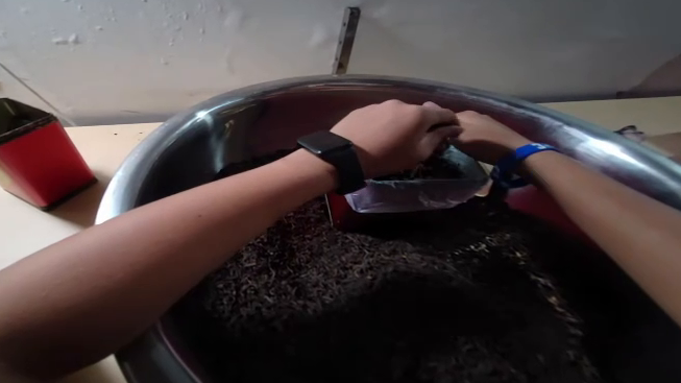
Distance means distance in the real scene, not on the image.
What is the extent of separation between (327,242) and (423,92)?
1.108 feet

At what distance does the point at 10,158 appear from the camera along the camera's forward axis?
0.338 m

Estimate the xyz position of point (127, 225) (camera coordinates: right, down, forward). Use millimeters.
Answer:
(-128, 30, 190)

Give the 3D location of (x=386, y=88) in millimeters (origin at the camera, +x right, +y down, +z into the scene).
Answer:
(78, -218, 522)

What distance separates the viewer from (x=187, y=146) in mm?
363

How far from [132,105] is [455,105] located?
0.633 meters

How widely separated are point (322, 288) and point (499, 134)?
263mm

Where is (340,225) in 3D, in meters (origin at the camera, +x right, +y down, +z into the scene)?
(-0.003, 0.061, 0.497)

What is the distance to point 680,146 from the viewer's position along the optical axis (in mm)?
844

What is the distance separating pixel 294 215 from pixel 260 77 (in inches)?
15.45

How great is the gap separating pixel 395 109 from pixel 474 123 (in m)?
0.124

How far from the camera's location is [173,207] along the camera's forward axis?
0.206m

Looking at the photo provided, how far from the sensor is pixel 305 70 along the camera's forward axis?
0.636 m

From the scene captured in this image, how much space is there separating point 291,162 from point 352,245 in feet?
0.778

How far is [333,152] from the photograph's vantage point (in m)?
0.251

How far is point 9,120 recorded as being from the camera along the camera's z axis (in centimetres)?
39.6

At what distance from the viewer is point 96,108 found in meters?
0.592

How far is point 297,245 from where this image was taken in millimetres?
451
